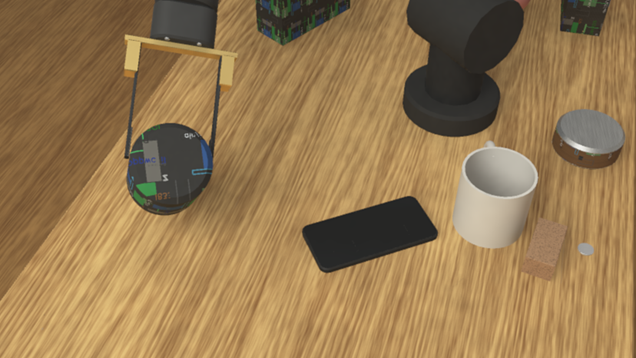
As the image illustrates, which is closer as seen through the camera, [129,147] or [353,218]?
[129,147]

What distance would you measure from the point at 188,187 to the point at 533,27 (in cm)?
69.5

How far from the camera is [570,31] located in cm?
117.2

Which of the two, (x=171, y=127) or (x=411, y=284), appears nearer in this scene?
(x=171, y=127)

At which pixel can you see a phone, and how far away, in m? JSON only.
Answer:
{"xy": [369, 233], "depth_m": 0.866}

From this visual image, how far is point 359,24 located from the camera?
1187 mm

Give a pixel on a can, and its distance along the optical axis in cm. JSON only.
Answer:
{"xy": [588, 139], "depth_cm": 94.4}

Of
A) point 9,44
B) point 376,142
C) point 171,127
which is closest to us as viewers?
point 171,127

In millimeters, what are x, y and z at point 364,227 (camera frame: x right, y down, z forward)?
(54, 56, 873)

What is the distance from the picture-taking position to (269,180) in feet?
3.08

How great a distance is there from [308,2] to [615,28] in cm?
48.4

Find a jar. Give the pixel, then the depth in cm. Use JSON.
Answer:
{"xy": [168, 168], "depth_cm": 72.7}

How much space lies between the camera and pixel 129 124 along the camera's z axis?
2.548 ft

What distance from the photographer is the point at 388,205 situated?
0.90m

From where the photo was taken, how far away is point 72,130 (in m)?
2.39

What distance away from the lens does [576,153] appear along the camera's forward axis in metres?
0.94

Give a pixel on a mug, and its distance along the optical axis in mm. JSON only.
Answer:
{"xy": [488, 210], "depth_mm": 822}

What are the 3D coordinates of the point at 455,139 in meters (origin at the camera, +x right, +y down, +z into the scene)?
(0.182, -0.052, 0.995)

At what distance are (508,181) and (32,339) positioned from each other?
555mm

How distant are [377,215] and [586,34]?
1.707ft

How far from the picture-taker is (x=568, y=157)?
955 millimetres
